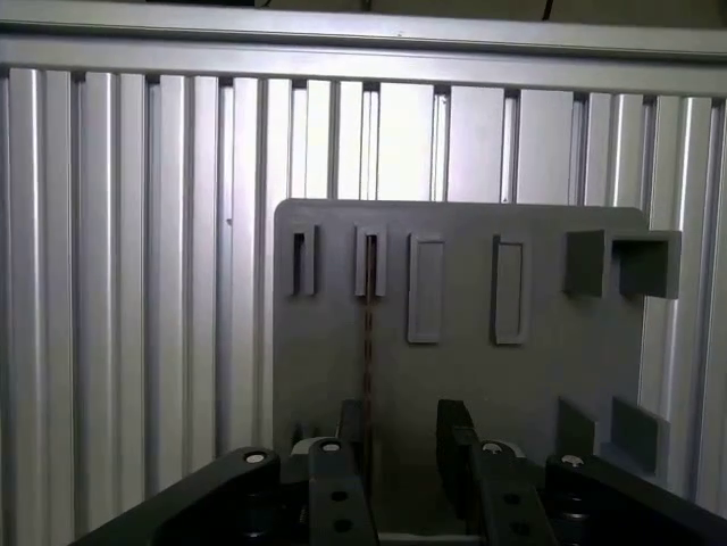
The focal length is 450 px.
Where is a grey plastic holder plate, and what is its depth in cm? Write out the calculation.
Position in the image: (478, 324)
Edges: (274, 343), (640, 350)
Size in pixels = √((640 − 274)² + (350 − 343)²) = 366 px
Physical size ≈ 20.5 cm
Depth = focal length × physical size / size in pixels = 450 × 20.5 / 366 = 25.2 cm
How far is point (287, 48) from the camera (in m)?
0.247
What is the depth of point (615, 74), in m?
0.249
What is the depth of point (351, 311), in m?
0.244
